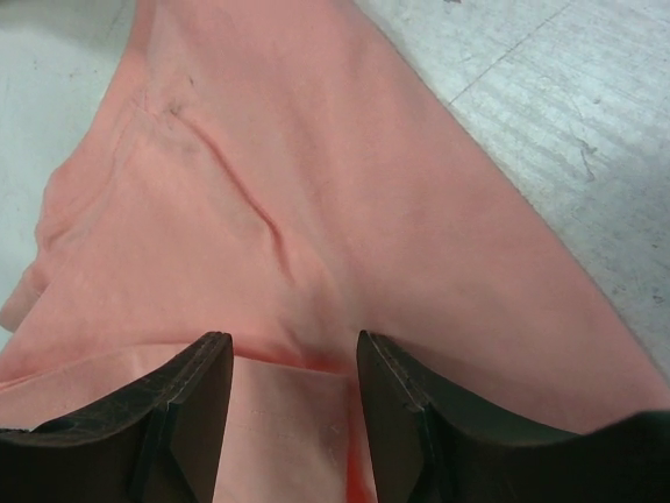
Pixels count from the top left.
Input: What forward advance puts the fingertips level with the salmon-pink cloth t-shirt at column 270, row 186?
Output: 4.7 cm
